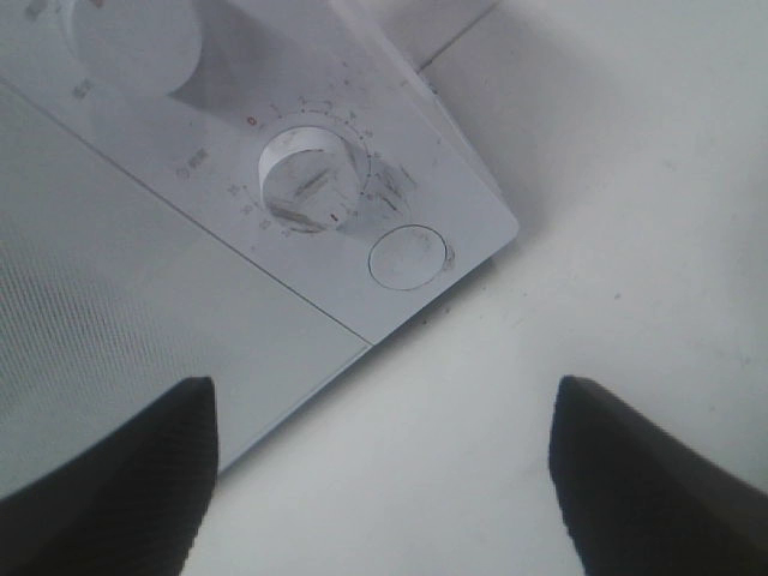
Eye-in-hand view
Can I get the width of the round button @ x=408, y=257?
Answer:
My estimate is 3.6cm.
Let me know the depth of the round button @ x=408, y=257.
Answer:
Somewhere near 26.4cm.
